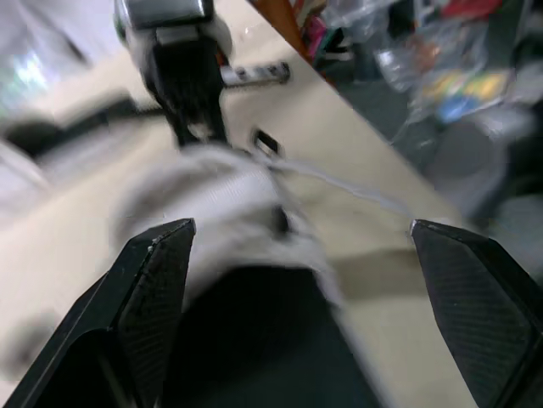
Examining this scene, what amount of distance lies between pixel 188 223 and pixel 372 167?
0.435 feet

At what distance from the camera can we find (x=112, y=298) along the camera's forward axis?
6.0cm

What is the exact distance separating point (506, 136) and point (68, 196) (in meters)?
0.438

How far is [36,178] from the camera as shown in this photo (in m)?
0.299

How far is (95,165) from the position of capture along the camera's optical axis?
315 millimetres

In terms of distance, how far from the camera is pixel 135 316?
61 mm

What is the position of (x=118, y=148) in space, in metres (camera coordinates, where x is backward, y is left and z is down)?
(-0.330, 0.155, -0.055)

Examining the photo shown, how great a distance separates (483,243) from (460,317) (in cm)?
1.8

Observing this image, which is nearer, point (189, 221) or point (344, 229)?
point (189, 221)

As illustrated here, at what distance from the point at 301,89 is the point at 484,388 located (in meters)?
0.248

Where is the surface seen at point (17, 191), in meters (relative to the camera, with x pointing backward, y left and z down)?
(-0.298, 0.233, -0.010)

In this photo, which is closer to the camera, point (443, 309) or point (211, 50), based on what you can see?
point (443, 309)

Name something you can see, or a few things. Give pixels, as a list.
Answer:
- sole (264,340)

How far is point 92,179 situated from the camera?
321 millimetres

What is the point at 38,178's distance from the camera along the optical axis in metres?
0.300

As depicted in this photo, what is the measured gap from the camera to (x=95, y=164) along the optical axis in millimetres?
315

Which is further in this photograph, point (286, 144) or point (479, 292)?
point (286, 144)

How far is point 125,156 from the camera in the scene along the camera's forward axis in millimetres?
319
